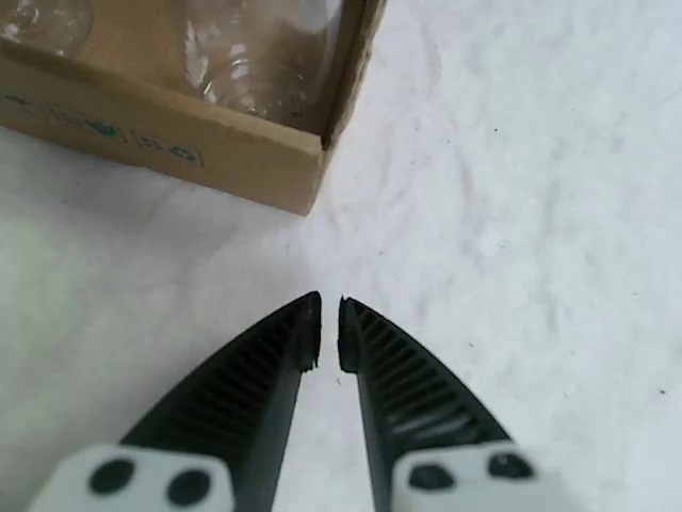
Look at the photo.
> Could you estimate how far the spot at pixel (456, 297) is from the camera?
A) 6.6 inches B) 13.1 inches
A
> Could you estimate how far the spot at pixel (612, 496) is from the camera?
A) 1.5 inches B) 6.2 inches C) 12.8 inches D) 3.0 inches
B
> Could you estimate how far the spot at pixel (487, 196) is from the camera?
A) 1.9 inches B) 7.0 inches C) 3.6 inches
B
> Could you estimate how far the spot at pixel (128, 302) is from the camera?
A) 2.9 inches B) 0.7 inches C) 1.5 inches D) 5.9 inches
D
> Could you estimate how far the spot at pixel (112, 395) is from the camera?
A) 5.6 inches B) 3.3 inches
A
